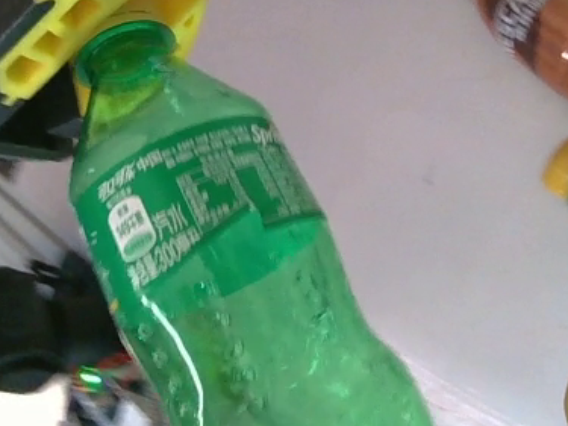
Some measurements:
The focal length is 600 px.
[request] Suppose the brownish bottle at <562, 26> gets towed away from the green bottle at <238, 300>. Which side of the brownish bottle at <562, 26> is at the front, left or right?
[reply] Right.
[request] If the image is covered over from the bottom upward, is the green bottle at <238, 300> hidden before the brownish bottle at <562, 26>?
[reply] Yes.
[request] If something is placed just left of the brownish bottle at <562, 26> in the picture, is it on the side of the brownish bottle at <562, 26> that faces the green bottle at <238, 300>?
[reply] Yes.
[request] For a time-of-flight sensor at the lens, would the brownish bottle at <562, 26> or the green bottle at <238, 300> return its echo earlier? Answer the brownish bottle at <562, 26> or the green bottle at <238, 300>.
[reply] The green bottle.
